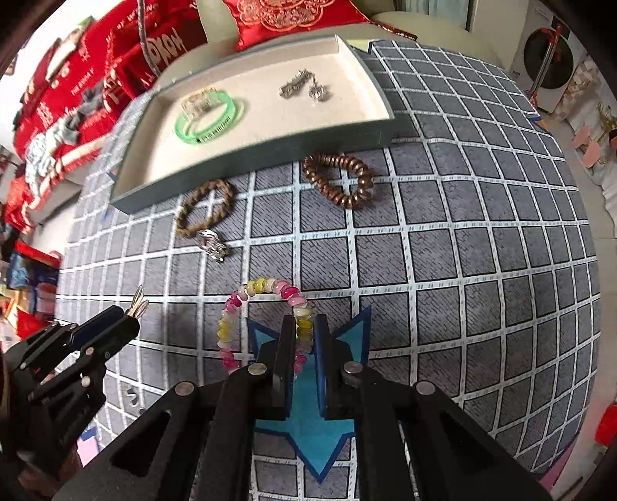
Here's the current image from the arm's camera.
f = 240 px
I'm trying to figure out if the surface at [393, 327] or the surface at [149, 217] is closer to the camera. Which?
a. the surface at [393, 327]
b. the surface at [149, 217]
a. the surface at [393, 327]
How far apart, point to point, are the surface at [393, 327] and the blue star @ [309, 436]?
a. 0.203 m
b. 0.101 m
b. 0.101 m
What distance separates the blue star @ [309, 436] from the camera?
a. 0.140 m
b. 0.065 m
a. 0.140 m
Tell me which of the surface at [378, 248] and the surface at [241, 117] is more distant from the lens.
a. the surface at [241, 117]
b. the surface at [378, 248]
a. the surface at [241, 117]
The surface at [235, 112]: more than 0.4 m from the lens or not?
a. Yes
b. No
b. No
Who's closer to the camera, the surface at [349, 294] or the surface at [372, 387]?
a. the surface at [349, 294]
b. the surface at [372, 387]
b. the surface at [372, 387]
